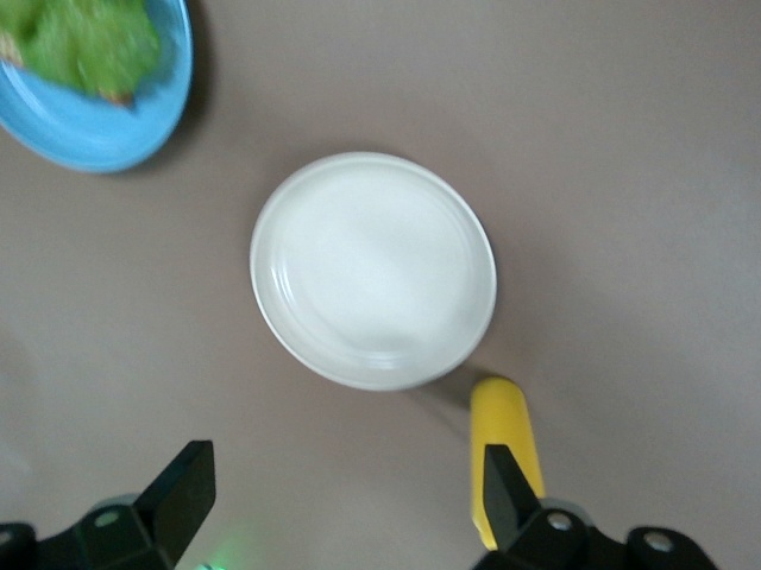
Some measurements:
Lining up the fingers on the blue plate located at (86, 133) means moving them 0.235 metres to the left and 0.162 metres up.
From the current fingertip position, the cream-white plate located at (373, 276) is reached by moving 0.005 metres to the right, 0.043 metres up and 0.232 metres forward.
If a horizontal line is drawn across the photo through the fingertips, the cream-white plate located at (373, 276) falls above it.
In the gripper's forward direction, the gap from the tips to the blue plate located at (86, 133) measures 0.238 metres.
